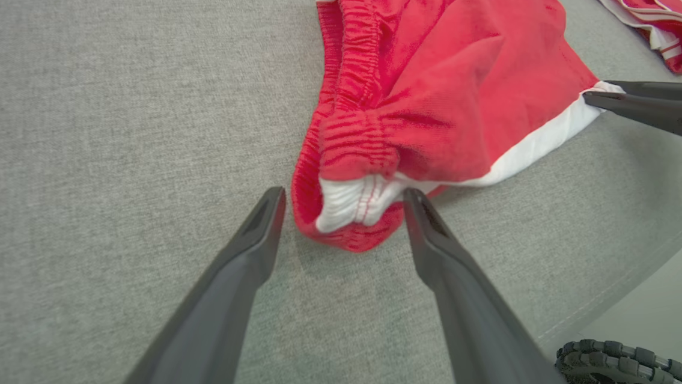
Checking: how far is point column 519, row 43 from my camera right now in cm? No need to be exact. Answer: 18 centimetres.
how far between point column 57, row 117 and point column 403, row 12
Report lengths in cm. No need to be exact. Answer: 19 centimetres.
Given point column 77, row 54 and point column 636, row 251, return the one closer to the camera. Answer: Point column 77, row 54.
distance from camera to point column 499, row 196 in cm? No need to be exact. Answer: 17 centimetres.
